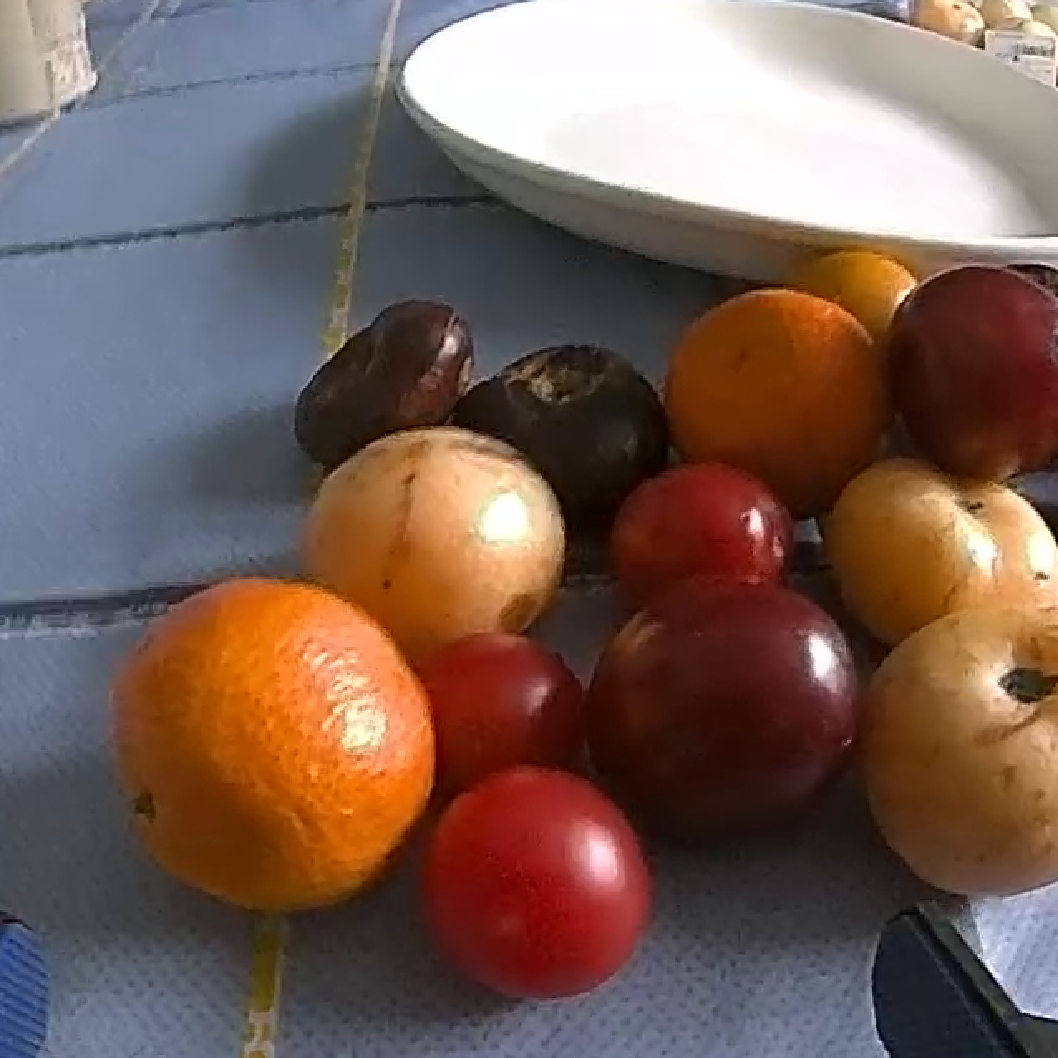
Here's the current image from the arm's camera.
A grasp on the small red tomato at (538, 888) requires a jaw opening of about 3 cm.
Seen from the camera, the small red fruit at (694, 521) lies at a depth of 17 cm.
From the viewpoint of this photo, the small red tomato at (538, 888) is 13 cm away.
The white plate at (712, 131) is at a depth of 33 cm.
